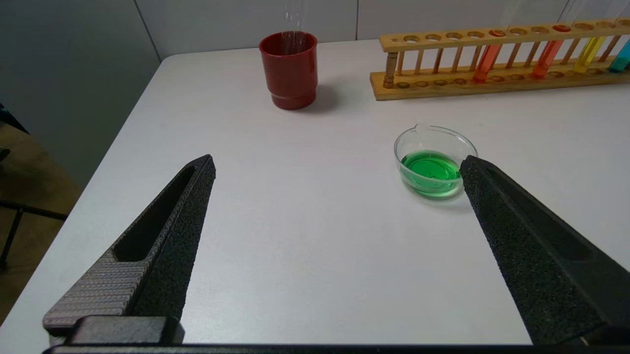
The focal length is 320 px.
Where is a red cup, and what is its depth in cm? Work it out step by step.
Pixel: (289, 69)
Edges: (264, 71), (316, 70)
Size in the image = √((316 - 264)² + (71 - 70)²) = 52 px
Real size ≈ 7.3 cm
Depth = focal length × real size / size in the image = 320 × 7.3 / 52 = 44.9 cm
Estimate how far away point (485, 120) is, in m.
0.440
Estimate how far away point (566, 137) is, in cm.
40.7
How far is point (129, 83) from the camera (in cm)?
70.6
